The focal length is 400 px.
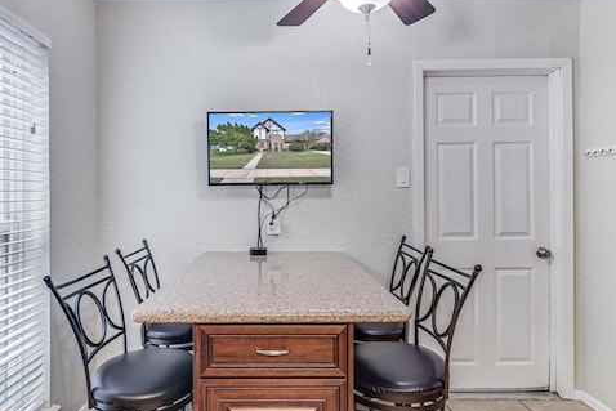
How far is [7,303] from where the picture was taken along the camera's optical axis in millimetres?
1594

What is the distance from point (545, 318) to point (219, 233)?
2.09 meters

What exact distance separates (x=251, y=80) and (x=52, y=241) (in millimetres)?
1426

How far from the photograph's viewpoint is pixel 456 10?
2471 millimetres

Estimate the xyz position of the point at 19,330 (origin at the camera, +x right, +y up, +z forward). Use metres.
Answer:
(-1.25, -0.54, 1.64)

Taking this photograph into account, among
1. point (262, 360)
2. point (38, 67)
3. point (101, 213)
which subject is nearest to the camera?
point (262, 360)

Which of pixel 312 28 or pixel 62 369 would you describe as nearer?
pixel 62 369

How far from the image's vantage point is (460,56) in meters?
2.48

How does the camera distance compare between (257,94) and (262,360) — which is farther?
(257,94)

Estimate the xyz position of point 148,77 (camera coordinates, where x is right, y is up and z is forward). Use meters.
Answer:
(-0.99, 0.79, 2.37)

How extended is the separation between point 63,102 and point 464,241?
8.01 ft

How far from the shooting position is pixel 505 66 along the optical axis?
2.47 meters

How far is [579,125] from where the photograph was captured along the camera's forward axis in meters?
2.51

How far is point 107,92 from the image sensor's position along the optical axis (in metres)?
2.34

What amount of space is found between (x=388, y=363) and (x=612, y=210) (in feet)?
5.44

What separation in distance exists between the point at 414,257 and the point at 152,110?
5.99 feet

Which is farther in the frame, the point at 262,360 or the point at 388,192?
the point at 388,192

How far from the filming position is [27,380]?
170cm

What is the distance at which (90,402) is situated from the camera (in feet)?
4.35

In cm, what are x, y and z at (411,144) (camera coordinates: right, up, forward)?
(63, 37, 248)

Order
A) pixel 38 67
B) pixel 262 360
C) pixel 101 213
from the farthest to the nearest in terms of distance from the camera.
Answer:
pixel 101 213, pixel 38 67, pixel 262 360

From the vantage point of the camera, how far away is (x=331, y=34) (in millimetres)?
2425

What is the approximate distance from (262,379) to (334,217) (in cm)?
134
